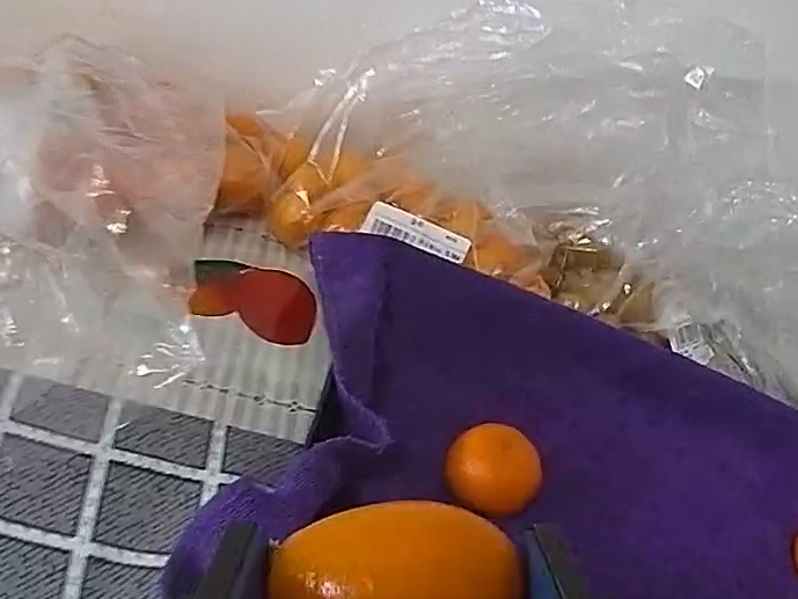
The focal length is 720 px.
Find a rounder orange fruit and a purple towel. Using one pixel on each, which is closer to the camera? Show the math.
Rounder orange fruit: pixel (491, 467), depth ≈ 27.9 cm
Purple towel: pixel (683, 483), depth ≈ 34.7 cm
Depths: 27.9 < 34.7
Closer: rounder orange fruit
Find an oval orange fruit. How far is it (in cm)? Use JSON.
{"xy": [401, 593], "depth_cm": 10.0}
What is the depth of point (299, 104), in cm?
37.0
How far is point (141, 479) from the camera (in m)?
0.251
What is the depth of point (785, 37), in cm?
39.0
